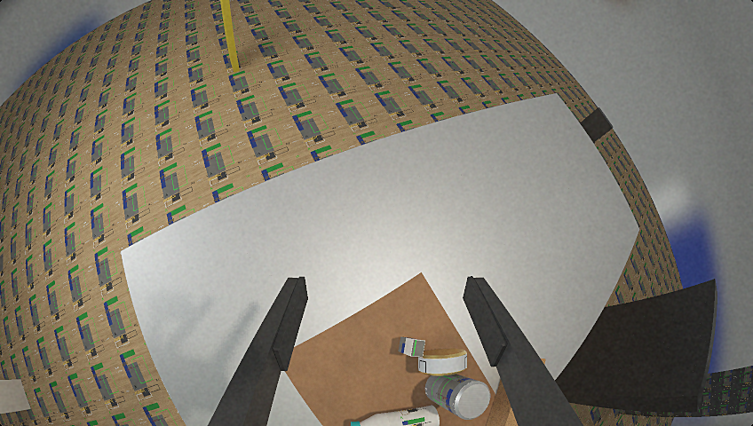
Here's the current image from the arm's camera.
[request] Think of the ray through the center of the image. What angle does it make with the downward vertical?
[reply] 25 degrees
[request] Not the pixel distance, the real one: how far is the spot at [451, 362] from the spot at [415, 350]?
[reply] 6cm
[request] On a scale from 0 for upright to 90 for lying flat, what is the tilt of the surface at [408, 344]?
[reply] 1 degree
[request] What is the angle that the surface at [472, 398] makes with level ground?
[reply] 0 degrees
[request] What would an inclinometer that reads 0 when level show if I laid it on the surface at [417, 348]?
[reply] 0 degrees
